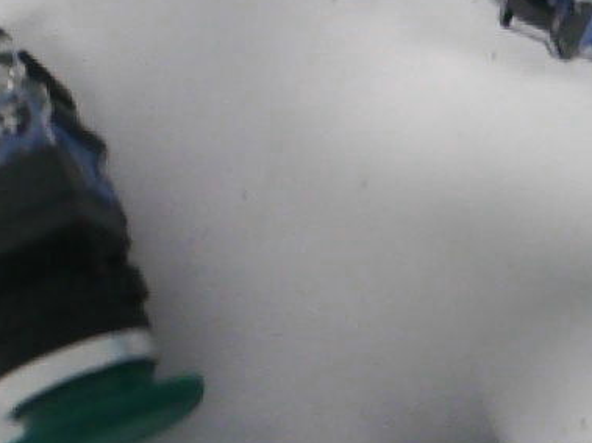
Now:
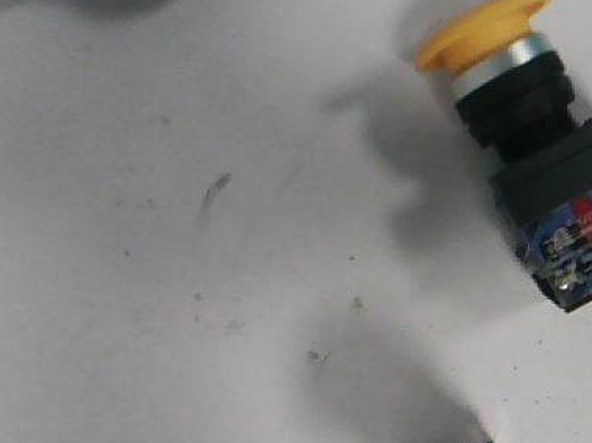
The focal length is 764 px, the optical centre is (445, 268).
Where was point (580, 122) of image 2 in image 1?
out of view
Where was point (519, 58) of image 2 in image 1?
out of view
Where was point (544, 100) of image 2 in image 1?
out of view
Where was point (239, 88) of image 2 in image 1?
out of view
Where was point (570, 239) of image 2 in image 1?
out of view
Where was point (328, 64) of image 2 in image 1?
out of view
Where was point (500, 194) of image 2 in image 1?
out of view
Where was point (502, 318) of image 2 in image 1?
out of view
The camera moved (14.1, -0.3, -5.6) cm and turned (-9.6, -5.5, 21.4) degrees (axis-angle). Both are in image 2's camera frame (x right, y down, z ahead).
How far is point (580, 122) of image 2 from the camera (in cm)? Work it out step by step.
Match in image 1: out of view, so can't triangulate
Depth ~ 21.9 cm
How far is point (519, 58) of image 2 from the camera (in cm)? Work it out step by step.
Match in image 1: out of view, so can't triangulate
Depth ~ 18.8 cm
